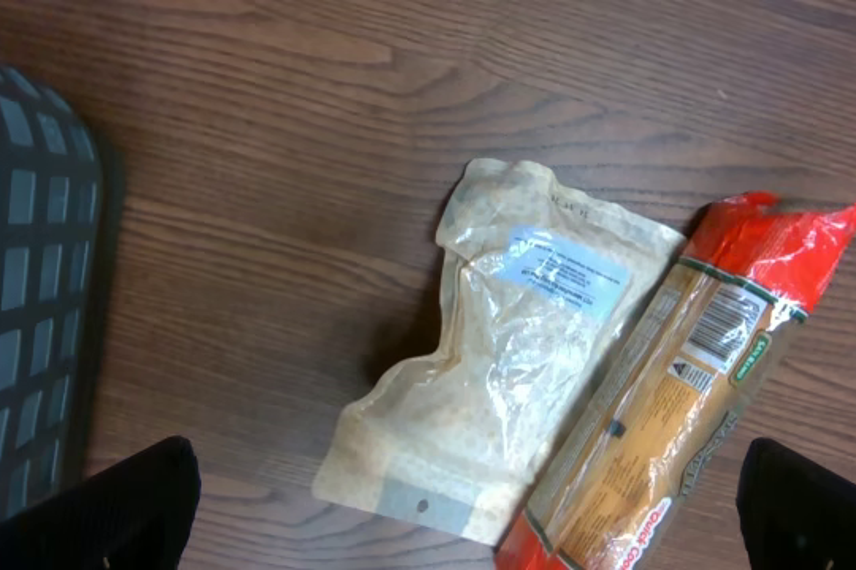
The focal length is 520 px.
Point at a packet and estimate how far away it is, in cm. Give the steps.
Location: (446, 442)
Edges: (414, 521), (581, 192)
Size in the image = √((581 − 414)² + (521 − 192)²) = 369 px
Real size ≈ 22.3 cm
Depth = focal length × real size / size in the image = 520 × 22.3 / 369 = 31.4 cm
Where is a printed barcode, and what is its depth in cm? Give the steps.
Location: (723, 330)
Edges: (704, 361), (746, 292)
Size in the image = √((746 − 704)² + (361 − 292)²) = 81 px
Real size ≈ 4.2 cm
Depth = focal length × real size / size in the image = 520 × 4.2 / 81 = 27.0 cm
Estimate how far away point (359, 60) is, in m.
0.304
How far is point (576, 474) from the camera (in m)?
0.298
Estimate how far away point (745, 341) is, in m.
0.266
